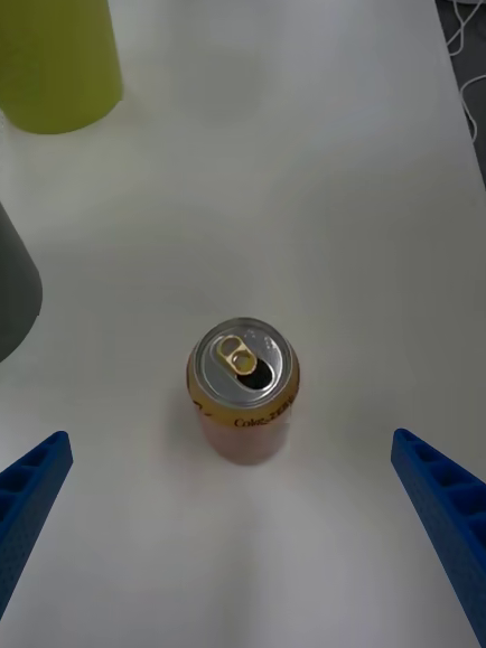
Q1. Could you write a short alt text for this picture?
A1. An opened Coke Zero can stands on a pale tabletop between two blue gripper fingers.

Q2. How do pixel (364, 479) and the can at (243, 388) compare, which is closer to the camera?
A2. can at (243, 388)

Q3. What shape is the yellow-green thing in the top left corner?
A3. It looks like a cylinder, with a rounded bottom edge.

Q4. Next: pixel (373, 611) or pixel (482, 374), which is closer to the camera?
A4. pixel (373, 611)

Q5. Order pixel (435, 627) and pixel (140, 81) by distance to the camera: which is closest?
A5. pixel (435, 627)

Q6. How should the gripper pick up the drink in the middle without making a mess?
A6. Keep it upright and squeeze gently around its sides, since the top is open and it could spill or dent.

